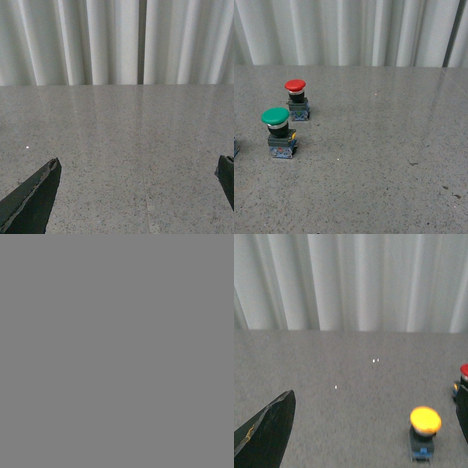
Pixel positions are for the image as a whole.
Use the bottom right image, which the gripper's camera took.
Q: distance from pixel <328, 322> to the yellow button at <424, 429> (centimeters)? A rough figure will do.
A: Best guess: 52 cm.
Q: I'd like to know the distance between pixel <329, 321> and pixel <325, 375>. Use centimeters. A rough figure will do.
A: About 27 cm apart.
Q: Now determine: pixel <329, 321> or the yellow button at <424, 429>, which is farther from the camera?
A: Pixel <329, 321> is deeper.
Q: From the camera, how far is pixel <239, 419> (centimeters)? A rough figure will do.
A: It's 36 cm away.
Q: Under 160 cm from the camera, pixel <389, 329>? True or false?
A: true
